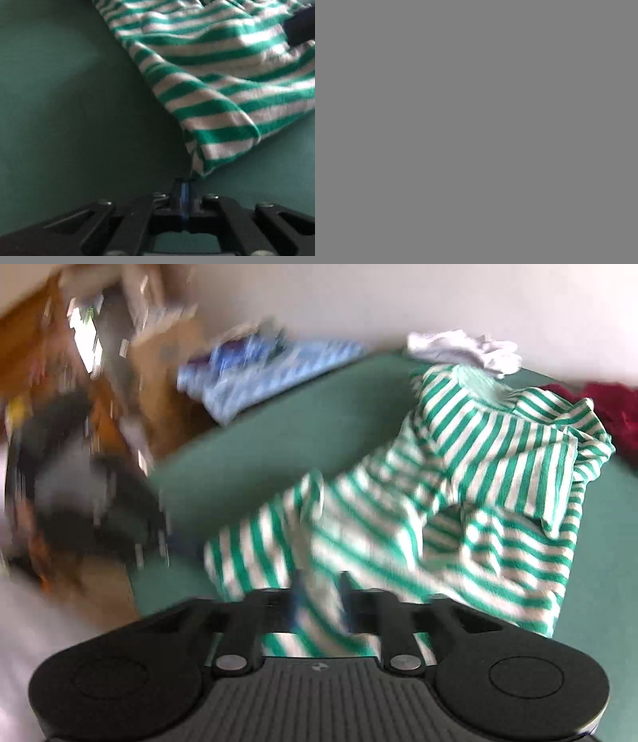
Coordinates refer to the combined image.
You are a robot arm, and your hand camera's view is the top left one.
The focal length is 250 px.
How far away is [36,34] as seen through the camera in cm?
28.2

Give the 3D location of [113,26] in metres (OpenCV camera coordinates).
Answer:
(-0.052, -0.113, 0.263)

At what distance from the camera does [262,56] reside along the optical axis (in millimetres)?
190

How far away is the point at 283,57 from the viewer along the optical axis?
19.2 centimetres

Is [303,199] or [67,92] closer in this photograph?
[303,199]

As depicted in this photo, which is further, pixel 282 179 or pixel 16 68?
pixel 16 68

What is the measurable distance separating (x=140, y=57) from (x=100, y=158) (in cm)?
9.0

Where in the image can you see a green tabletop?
[32,101]

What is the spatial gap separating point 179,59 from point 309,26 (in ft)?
0.38

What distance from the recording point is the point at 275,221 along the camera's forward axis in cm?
7.2

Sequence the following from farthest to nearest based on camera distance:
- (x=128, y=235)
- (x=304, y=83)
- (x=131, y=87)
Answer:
(x=131, y=87) → (x=304, y=83) → (x=128, y=235)

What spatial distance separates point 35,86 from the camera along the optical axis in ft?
0.76

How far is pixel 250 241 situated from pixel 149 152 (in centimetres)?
12.8

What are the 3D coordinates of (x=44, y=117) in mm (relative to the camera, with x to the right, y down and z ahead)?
(-102, -9, 210)

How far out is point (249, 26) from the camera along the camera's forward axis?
198mm

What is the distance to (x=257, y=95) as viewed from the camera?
0.572ft

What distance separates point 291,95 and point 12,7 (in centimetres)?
43.3

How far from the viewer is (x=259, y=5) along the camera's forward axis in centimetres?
26.5
